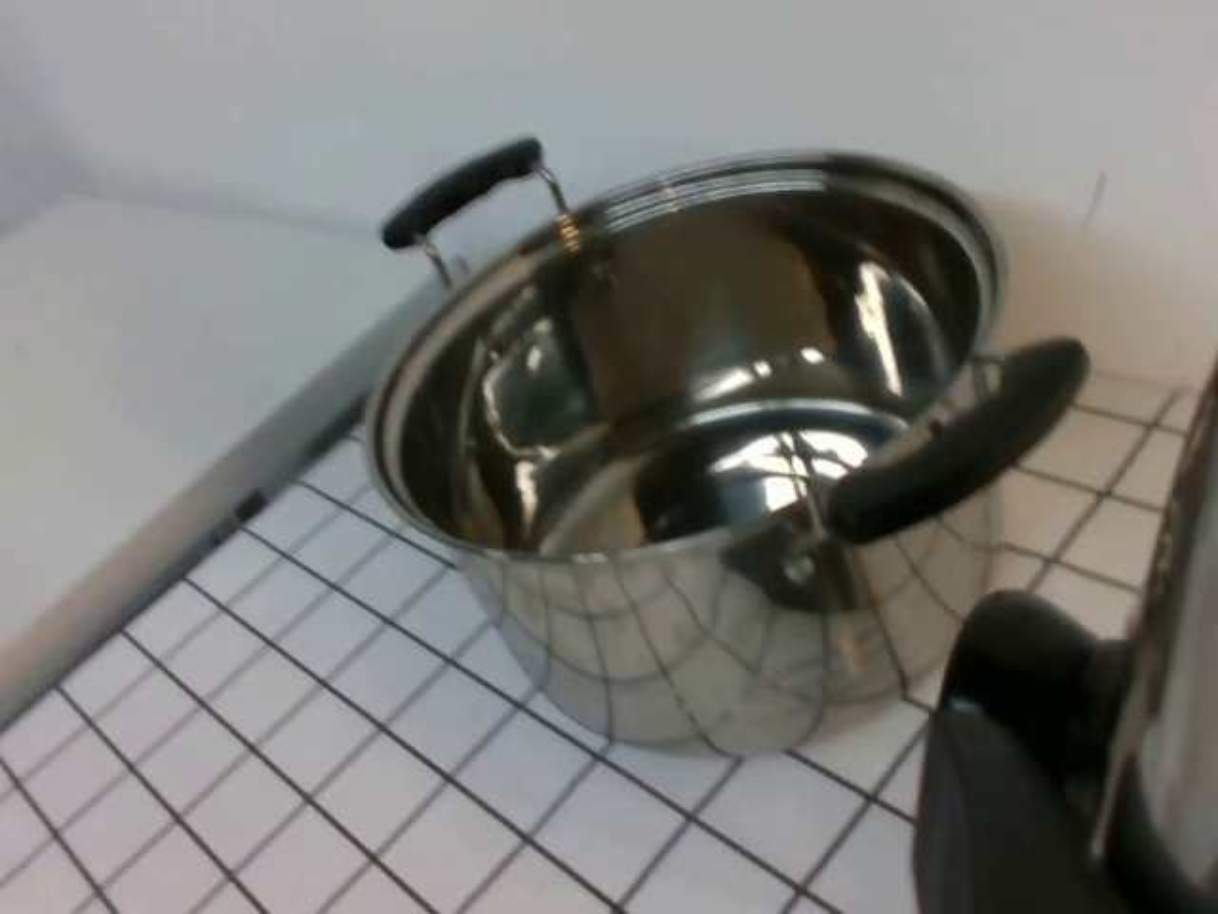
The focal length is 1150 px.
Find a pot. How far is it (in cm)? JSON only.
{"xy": [705, 433], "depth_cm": 55.3}
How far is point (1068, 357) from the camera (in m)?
0.308
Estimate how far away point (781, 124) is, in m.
0.543
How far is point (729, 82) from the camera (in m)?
0.544
